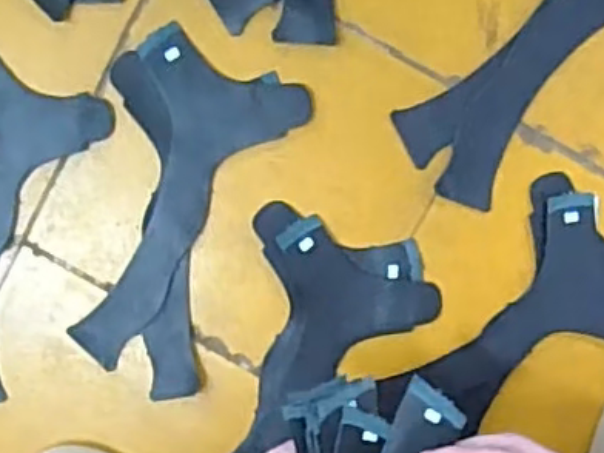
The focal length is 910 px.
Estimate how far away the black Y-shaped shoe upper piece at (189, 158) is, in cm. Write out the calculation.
Opposite edges: (282, 81), (153, 399)
Physical span ≈ 20.3 cm
Apparent span = √((282 − 153)² + (399 − 81)²) = 343 px
Depth = focal length × physical span / apparent span = 910 × 20.3 / 343 = 53.9 cm
